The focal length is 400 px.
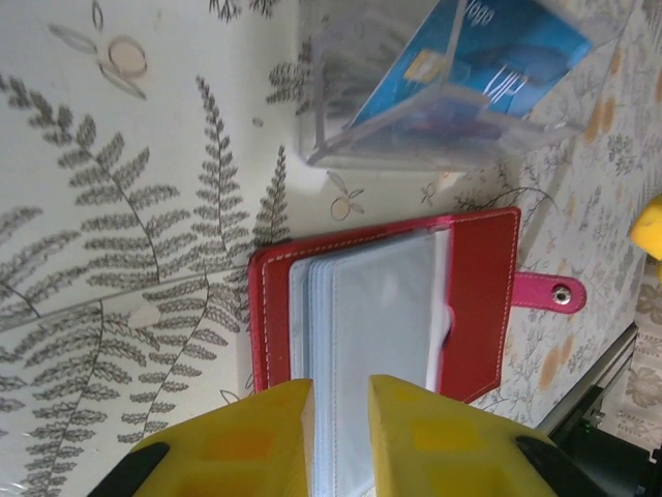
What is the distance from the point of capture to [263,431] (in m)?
0.071

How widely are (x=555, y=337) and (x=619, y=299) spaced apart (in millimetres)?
223

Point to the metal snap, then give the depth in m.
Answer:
[563,296], 0.224 m

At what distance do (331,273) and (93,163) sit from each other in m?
0.067

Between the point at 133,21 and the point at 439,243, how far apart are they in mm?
132

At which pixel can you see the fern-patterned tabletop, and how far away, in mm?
(104, 207), 87 mm

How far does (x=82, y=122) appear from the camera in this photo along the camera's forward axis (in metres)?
0.081

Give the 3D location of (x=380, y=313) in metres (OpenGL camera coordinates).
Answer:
(0.016, -0.022, -0.141)

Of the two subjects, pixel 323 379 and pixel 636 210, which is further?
pixel 636 210

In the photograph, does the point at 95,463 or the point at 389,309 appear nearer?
the point at 95,463

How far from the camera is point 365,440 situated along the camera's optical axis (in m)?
0.148

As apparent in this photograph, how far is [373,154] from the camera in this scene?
0.448ft

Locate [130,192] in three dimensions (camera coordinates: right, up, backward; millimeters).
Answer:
(-46, 13, -90)

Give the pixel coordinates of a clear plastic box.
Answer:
(341, 124)

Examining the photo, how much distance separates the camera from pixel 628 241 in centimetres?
46.0

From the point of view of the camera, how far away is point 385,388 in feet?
0.270

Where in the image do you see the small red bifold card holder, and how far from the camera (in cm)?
(478, 300), 20.0 cm

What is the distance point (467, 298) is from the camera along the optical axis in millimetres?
193

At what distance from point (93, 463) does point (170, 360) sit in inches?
1.11

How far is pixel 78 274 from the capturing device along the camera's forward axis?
86 mm

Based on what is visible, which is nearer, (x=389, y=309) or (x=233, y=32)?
(x=233, y=32)
